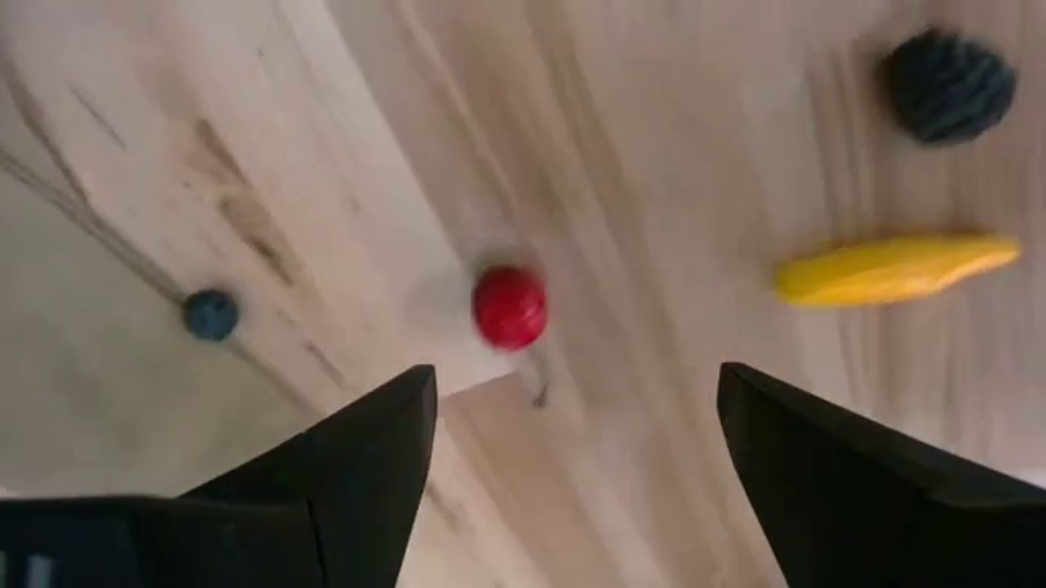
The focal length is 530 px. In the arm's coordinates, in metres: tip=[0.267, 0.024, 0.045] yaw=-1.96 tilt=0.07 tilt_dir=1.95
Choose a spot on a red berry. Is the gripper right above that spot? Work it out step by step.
Red berry: at (510, 306)
Going straight down, the gripper lands at: (579, 284)
Offset right in the picture: about -0.020 m
Offset up in the picture: about -0.001 m
Picture right, in the arm's axes = (cos(yaw), sin(yaw)) = (cos(-1.96), sin(-1.96)) = (-0.379, -0.925)
Picture up, in the arm's axes = (-sin(yaw), cos(yaw)) = (0.925, -0.379)
Move = offset right * picture right + offset up * picture up = -0.020 * (-0.379, -0.925) + (-0.001) * (0.925, -0.379) = (0.007, 0.019) m
New position = tip + move = (0.267, 0.024) + (0.007, 0.019) = (0.274, 0.043) m
Length of the move = sqrt(0.007^2 + 0.019^2) = 0.02025 m
Lined up (within 0.02 m)? 0.02025 >= 0.02, so no
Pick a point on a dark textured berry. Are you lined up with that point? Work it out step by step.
Dark textured berry: at (948, 84)
Going straight down, the gripper lands at: (579, 284)
Offset right in the picture: about 0.085 m
Offset up in the picture: about 0.057 m
Picture right, in the arm's axes = (cos(yaw), sin(yaw)) = (cos(-1.96), sin(-1.96)) = (-0.379, -0.925)
Picture up, in the arm's axes = (-sin(yaw), cos(yaw)) = (0.925, -0.379)
Move = offset right * picture right + offset up * picture up = 0.085 * (-0.379, -0.925) + 0.057 * (0.925, -0.379) = (0.021, -0.100) m
New position = tip + move = (0.267, 0.024) + (0.021, -0.100) = (0.288, -0.076) m
Length of the move = sqrt(0.021^2 + (-0.100)^2) = 0.102 m
Lined up (within 0.02 m)? 0.102 >= 0.02, so no
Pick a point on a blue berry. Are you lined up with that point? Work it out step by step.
Blue berry: at (210, 314)
Going straight down, the gripper lands at: (579, 284)
Offset right in the picture: about -0.109 m
Offset up in the picture: about -0.006 m
Picture right, in the arm's axes = (cos(yaw), sin(yaw)) = (cos(-1.96), sin(-1.96)) = (-0.379, -0.925)
Picture up, in the arm's axes = (-sin(yaw), cos(yaw)) = (0.925, -0.379)
Move = offset right * picture right + offset up * picture up = -0.109 * (-0.379, -0.925) + (-0.006) * (0.925, -0.379) = (0.036, 0.103) m
New position = tip + move = (0.267, 0.024) + (0.036, 0.103) = (0.303, 0.127) m
Length of the move = sqrt(0.036^2 + 0.103^2) = 0.109 m
Lined up (within 0.02 m)? 0.109 >= 0.02, so no
